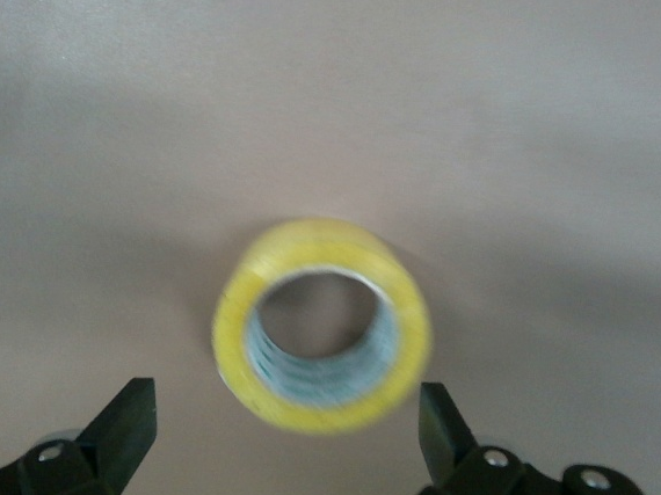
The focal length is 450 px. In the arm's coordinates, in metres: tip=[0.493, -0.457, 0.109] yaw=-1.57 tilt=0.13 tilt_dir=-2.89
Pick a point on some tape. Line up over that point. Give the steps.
Tape: pixel (324, 324)
Going straight down, the gripper lands at: (293, 300)
Error right in the picture ~ 0.018 m
Error up in the picture ~ -0.016 m
Picture right, in the arm's axes = (cos(yaw), sin(yaw)) = (cos(-1.57), sin(-1.57)) = (0.001, -1.000)
Picture up, in the arm's axes = (-sin(yaw), cos(yaw)) = (1.000, 0.001)
Move = error right * picture right + error up * picture up = 0.018 * (0.001, -1.000) + (-0.016) * (1.000, 0.001) = (-0.016, -0.018) m
Goal = tip + move = (0.493, -0.457) + (-0.016, -0.018) = (0.477, -0.475) m
Length of the move = sqrt((-0.016)**2 + (-0.018)**2) = 0.024 m
Lined up to begin with (within 0.02 m)? 0.024 >= 0.02, so no
